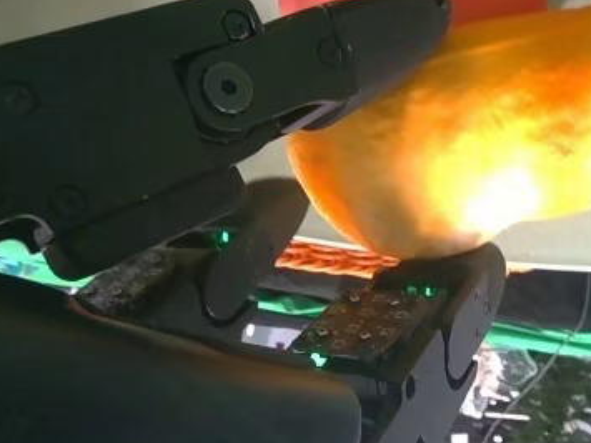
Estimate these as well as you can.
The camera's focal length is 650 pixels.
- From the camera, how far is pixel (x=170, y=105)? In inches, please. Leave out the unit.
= 3.2
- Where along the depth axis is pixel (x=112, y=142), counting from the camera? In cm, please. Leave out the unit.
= 7.8
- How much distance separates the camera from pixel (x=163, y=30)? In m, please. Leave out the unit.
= 0.081
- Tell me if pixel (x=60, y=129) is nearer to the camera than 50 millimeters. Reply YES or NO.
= NO
